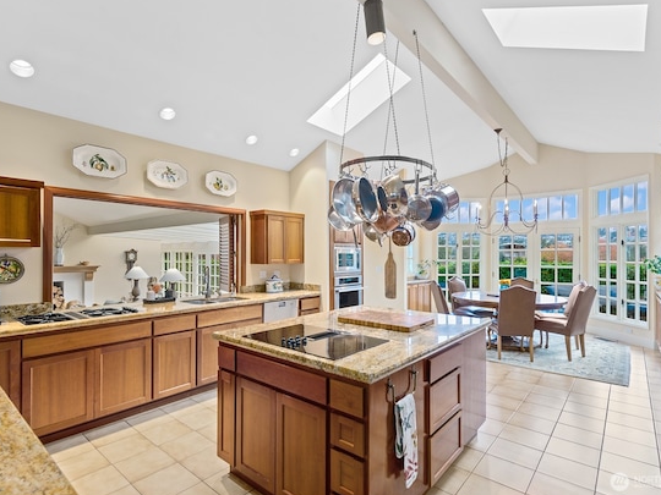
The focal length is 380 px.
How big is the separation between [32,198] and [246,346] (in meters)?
2.19

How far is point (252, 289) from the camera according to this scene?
480cm

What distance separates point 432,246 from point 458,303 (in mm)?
2710

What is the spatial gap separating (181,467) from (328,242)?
3.13 metres

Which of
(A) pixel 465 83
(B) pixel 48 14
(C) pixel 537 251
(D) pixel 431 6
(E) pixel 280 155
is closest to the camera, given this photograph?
(B) pixel 48 14

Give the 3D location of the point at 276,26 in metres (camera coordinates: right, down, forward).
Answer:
(-0.44, -1.78, 2.97)

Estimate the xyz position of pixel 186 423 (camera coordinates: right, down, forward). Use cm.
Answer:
(-119, 145, 307)

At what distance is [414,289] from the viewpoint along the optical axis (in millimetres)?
7301

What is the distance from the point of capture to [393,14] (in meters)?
2.41

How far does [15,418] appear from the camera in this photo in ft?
3.74

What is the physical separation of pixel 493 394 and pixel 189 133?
13.4 ft

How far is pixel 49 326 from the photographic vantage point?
262 centimetres

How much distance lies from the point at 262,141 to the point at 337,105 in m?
1.08

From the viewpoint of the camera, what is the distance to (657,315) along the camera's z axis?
487cm

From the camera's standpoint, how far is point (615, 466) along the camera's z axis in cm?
254

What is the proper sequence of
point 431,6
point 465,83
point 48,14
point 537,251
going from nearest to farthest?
point 48,14, point 431,6, point 465,83, point 537,251

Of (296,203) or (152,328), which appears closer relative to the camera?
(152,328)

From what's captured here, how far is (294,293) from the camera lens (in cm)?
477

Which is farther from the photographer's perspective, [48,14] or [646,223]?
[646,223]

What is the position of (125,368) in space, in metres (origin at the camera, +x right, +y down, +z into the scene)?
(-1.71, 1.00, 3.06)

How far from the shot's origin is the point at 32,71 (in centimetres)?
272

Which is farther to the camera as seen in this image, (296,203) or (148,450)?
(296,203)

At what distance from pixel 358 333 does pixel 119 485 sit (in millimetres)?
1730
